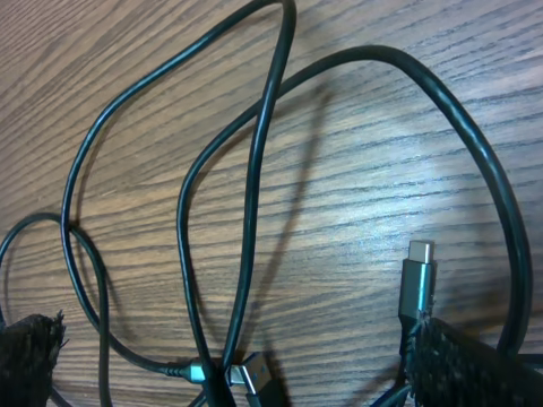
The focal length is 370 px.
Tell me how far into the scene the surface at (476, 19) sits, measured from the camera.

5.6 inches.

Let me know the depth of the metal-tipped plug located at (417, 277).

5.5 inches.

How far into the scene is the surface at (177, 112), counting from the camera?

7.7 inches.

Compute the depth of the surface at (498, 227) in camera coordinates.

5.4 inches.

